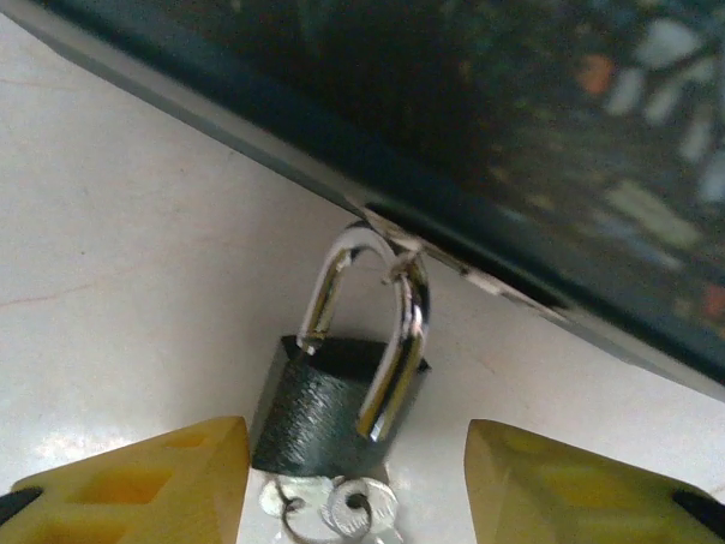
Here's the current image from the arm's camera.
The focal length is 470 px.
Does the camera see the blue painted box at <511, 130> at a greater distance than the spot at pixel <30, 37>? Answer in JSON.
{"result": false}

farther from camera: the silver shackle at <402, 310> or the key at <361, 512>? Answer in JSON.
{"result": "key"}

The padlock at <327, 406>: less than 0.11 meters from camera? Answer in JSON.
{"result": true}

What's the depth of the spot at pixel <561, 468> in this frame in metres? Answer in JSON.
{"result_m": 0.072}

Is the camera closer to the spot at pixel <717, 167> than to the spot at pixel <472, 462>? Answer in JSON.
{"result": true}

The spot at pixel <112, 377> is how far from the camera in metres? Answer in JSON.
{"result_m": 0.104}

